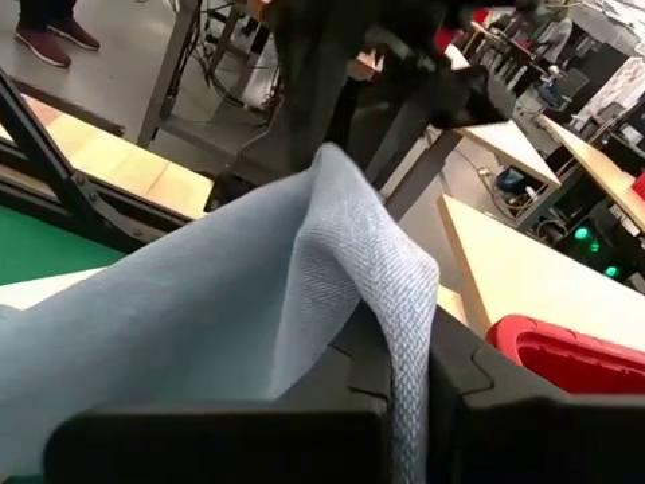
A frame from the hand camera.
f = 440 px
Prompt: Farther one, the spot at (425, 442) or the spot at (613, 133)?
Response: The spot at (613, 133).

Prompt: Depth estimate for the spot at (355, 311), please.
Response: 89 millimetres.

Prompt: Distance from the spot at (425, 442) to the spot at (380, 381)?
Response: 18 millimetres.

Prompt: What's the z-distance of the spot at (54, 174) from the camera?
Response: 420 millimetres.

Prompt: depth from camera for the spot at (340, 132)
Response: 218 millimetres.

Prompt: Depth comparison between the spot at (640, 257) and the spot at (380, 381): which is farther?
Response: The spot at (640, 257).

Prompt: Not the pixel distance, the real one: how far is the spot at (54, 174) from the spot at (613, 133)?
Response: 3806 millimetres.

